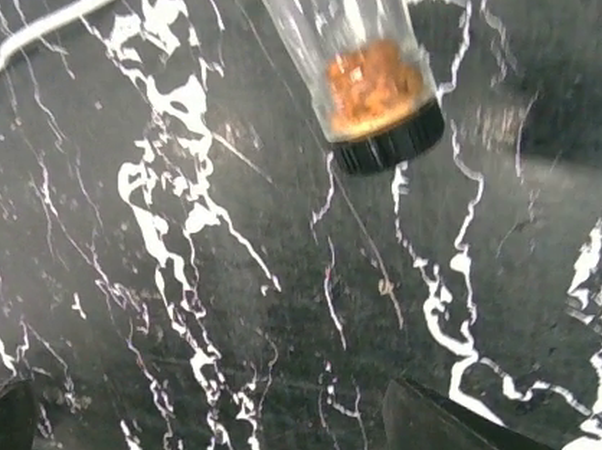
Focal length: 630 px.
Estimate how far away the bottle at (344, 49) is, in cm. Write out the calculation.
Physical span ≈ 2.9 cm
Opposite edges: (299, 71), (409, 20)
Span in the image = √((409 - 299)² + (71 - 20)²) = 121 px
Distance from the camera = focal length · physical span / span in the image = 630 · 2.9 / 121 = 15.1 cm
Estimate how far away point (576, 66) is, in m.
0.180
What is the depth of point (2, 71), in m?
0.293
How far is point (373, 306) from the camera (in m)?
0.259
